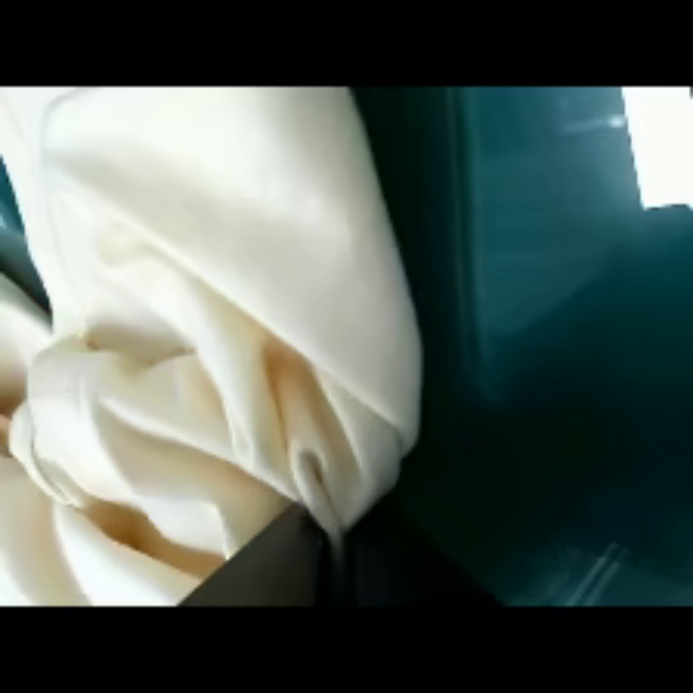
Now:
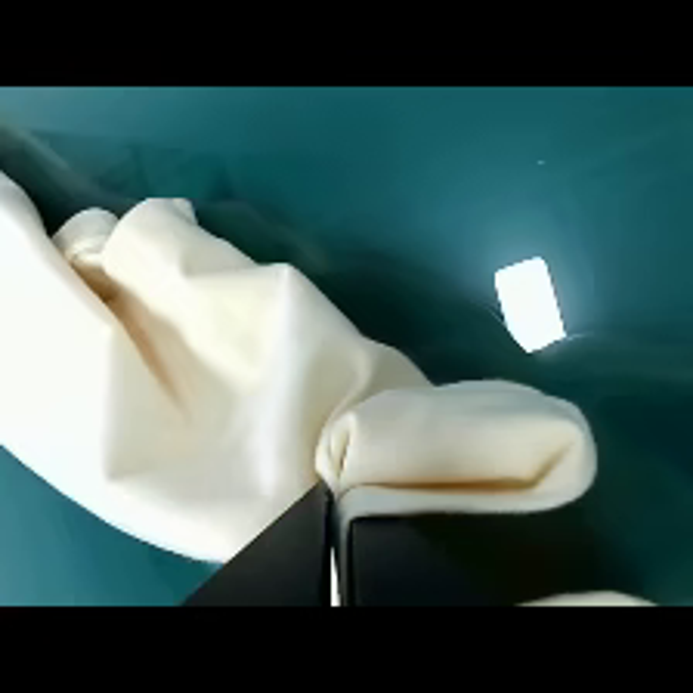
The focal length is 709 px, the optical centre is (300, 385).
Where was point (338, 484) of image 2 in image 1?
moved
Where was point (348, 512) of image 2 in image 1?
moved
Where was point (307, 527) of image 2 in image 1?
on the gripper
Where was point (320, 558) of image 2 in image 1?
on the gripper
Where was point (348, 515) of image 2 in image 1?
moved
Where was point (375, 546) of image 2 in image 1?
on the gripper
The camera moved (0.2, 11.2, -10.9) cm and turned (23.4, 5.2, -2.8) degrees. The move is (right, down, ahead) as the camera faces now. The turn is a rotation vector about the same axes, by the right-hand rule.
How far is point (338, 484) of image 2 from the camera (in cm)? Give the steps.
Match in image 1: it moved, so can't triangulate
Depth ~ 15.2 cm
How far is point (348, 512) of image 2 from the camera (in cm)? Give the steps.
Match in image 1: it moved, so can't triangulate
Depth ~ 14.5 cm
